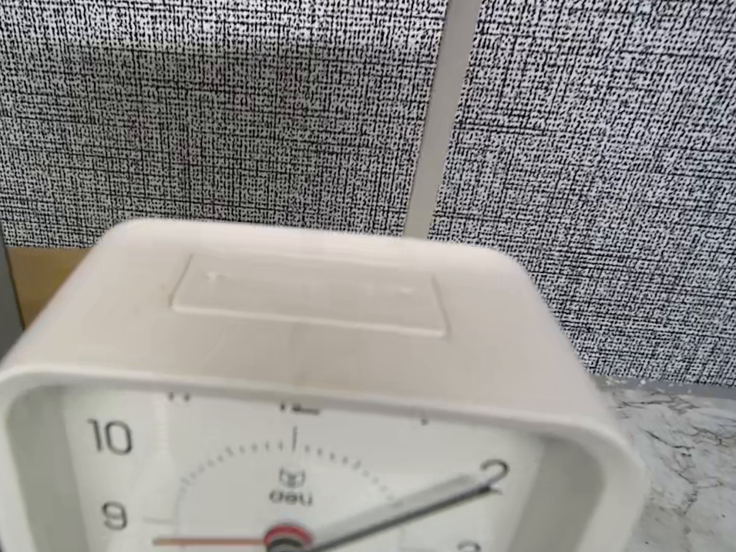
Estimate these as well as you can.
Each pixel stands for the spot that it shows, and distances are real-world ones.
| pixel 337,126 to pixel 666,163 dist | 0.242m |
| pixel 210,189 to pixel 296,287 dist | 0.346m |
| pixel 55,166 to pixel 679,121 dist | 0.462m |
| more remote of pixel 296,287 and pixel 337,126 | pixel 337,126 |
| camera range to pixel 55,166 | 0.378m |
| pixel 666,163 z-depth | 0.424m |
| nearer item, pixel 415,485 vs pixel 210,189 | pixel 415,485 |
